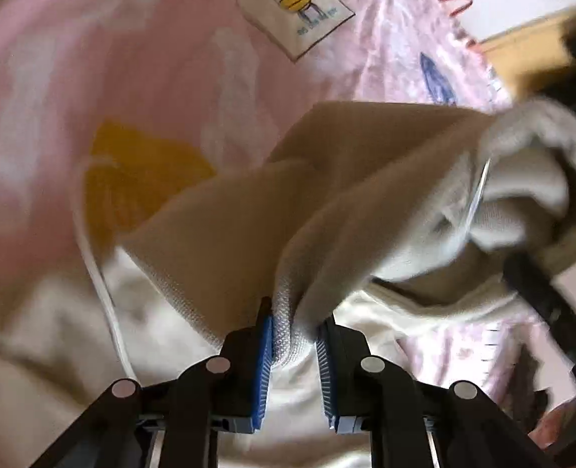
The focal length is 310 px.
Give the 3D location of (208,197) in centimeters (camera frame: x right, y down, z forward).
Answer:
(-4.1, -1.9, 15.5)

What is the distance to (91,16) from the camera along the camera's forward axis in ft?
0.581

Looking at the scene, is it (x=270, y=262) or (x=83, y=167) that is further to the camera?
(x=83, y=167)

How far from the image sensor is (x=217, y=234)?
0.478ft

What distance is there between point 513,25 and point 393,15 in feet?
4.353

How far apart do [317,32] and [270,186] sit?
288 mm

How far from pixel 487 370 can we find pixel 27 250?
776 mm

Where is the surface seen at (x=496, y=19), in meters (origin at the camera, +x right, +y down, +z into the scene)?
(1.092, -1.120, 1.033)

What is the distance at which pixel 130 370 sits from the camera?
180 millimetres

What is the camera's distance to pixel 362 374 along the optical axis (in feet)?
0.237

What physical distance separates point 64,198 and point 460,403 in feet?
0.782

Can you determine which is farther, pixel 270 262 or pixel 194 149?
pixel 194 149

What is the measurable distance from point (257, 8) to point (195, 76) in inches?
5.17

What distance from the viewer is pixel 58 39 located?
0.533 feet

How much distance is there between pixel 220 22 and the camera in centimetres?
25.0

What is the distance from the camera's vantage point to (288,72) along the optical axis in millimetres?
290

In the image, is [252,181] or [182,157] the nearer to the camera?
[252,181]

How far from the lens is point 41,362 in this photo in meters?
0.145

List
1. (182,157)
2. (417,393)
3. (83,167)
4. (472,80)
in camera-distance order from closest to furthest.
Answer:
1. (417,393)
2. (83,167)
3. (182,157)
4. (472,80)

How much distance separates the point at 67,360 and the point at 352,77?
0.414 m

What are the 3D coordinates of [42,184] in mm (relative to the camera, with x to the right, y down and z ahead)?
(-174, -34, 165)

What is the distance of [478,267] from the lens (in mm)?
124

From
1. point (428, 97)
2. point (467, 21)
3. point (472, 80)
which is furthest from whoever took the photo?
point (467, 21)
